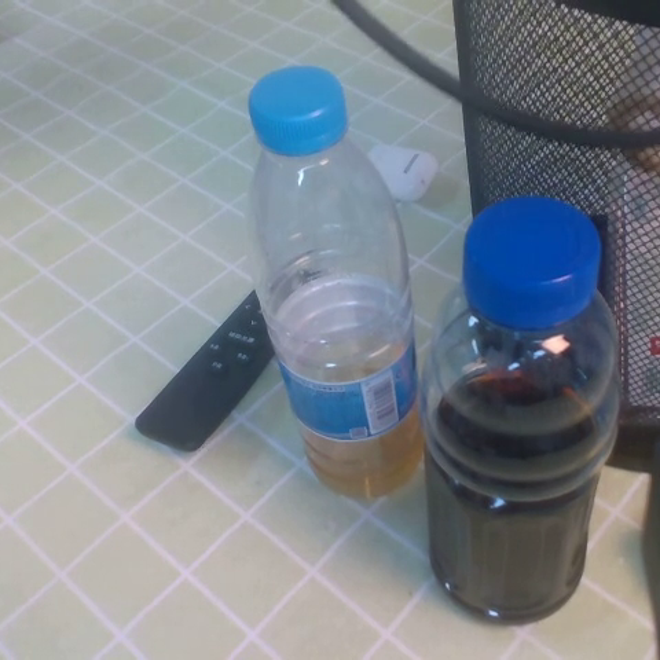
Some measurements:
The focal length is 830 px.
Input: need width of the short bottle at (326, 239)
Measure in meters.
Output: 0.060
